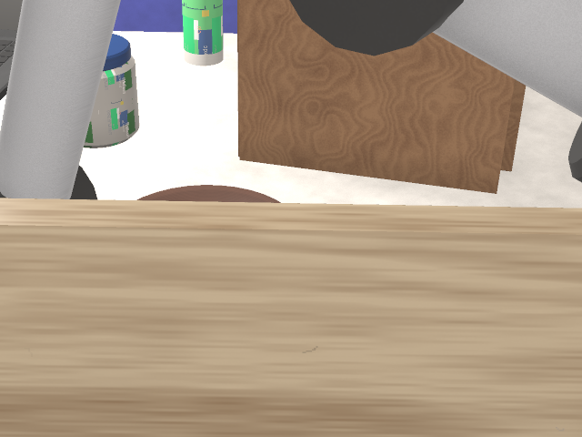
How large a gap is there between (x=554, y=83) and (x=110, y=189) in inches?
27.12

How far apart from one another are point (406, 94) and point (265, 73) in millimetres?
139

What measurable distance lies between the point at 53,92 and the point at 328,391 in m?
0.18

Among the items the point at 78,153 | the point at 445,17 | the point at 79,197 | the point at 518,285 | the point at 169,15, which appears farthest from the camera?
the point at 169,15

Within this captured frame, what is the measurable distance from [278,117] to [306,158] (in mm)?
51

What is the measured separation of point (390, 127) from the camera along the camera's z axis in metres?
0.88

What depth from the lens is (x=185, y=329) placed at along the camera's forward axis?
0.37 m

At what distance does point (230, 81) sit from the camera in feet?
3.67

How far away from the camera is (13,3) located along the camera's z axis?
1.20m

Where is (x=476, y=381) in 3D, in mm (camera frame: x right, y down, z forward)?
(77, 68, 381)

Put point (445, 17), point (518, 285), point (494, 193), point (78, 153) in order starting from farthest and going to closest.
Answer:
point (494, 193), point (78, 153), point (518, 285), point (445, 17)

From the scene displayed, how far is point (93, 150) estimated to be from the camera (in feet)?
3.12

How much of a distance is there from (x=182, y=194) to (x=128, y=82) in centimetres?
16.8

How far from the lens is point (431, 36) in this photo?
2.720ft

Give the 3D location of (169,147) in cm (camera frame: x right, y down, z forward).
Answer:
(-12.8, -7.4, 96.1)

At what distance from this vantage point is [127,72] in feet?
3.06

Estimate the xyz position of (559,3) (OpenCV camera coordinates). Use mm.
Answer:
(67, -53, 226)

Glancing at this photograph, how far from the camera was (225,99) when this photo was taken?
1.07 m

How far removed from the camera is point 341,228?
343 millimetres

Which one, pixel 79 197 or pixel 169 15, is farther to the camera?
pixel 169 15

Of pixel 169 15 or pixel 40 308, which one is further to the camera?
pixel 169 15

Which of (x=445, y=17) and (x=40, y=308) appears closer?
(x=445, y=17)

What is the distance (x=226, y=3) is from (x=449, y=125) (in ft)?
2.11
